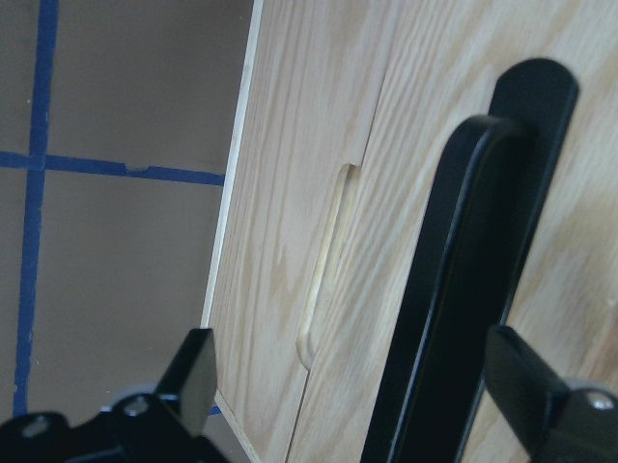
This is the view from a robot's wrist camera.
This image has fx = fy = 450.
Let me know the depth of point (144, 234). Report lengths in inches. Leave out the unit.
13.6
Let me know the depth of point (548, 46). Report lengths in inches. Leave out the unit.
6.1
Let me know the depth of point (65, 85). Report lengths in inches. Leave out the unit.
11.2
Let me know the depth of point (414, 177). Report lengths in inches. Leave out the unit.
7.8
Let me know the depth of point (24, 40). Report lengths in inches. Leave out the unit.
10.4
